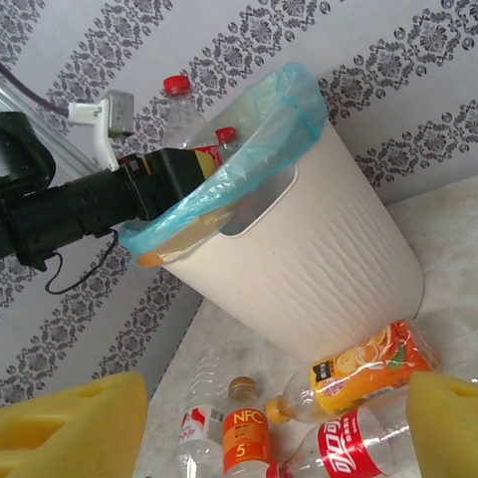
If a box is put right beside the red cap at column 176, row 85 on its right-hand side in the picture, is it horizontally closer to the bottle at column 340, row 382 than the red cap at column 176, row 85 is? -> yes
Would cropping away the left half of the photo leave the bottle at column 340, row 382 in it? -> yes
